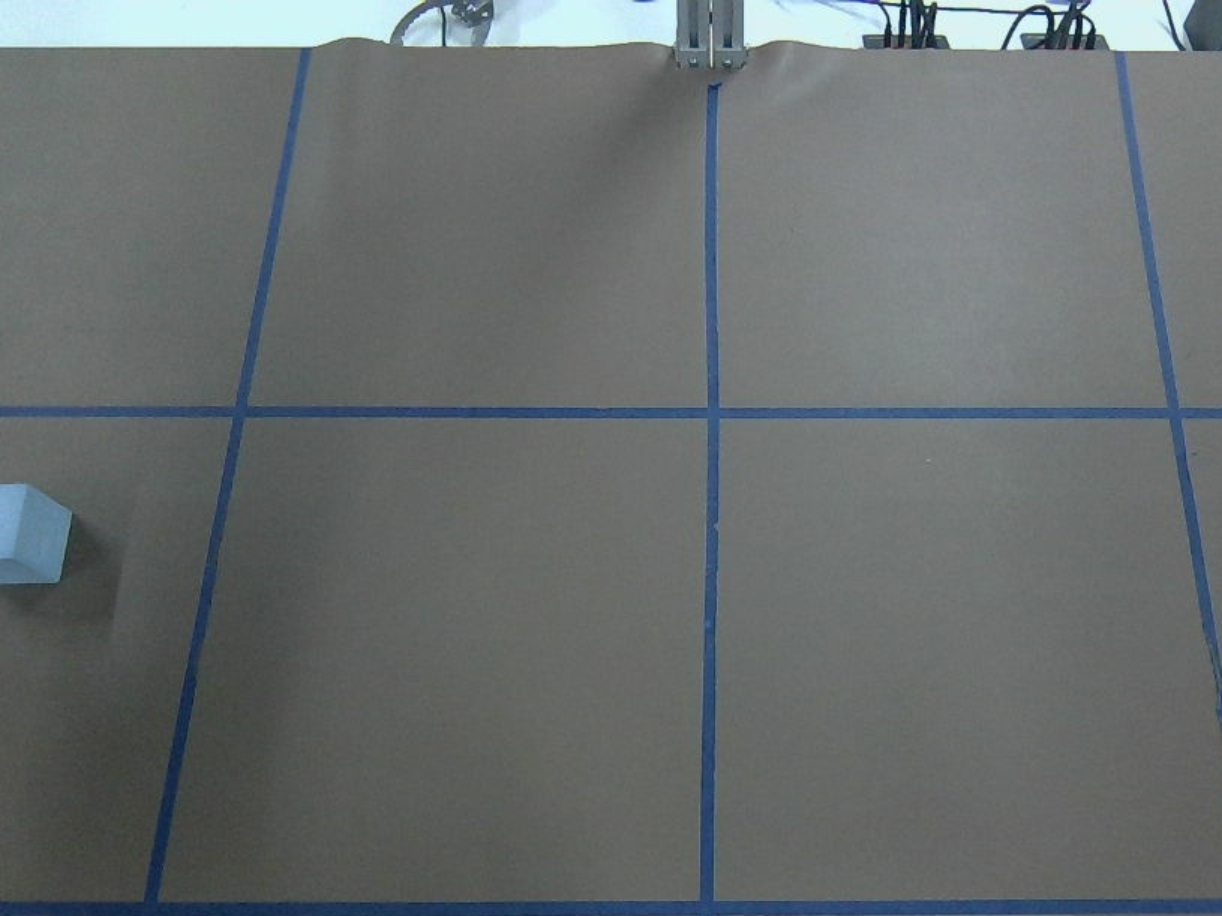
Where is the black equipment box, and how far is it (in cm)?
(1212, 26), 114.2 cm
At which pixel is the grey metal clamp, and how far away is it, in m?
(477, 15), 1.169 m
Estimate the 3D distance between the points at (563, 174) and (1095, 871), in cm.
75.9
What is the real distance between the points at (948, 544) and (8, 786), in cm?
74.4
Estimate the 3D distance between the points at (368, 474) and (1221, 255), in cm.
78.4
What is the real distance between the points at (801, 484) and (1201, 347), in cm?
38.3
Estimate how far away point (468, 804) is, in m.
0.79
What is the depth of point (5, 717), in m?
0.80
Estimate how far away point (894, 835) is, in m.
0.78
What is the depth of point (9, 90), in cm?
101.7
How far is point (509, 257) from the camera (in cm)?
95.3
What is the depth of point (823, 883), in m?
0.76
